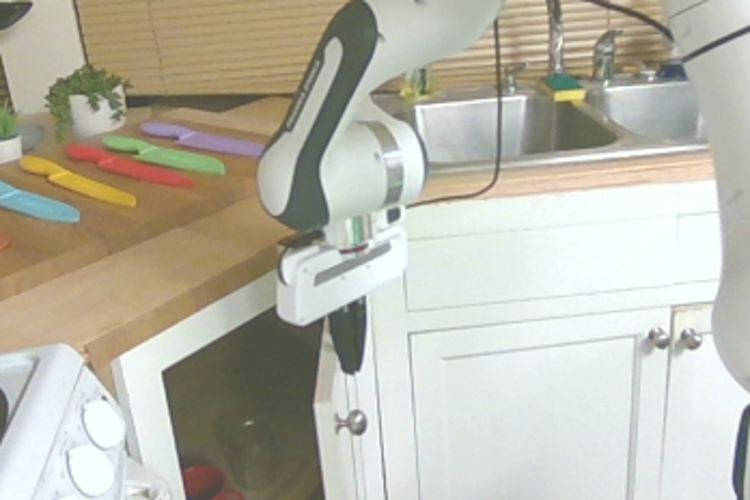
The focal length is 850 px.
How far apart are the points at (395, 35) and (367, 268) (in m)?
0.377
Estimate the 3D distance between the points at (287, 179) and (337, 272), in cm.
20.2
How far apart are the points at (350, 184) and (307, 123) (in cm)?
8.4
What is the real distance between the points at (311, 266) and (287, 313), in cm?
5.9
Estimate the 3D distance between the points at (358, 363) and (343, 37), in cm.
46.0
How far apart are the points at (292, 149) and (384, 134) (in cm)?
11.1
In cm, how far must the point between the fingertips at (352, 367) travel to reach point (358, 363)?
1.3
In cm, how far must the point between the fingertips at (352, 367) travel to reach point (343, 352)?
2.9
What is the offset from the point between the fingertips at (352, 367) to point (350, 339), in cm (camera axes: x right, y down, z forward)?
-0.2, -3.9, -2.6
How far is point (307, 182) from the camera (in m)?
0.810
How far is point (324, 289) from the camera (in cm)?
97.3
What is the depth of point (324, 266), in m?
0.972
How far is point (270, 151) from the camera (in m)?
0.842
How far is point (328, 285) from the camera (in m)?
0.978
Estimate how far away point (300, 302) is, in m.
0.946
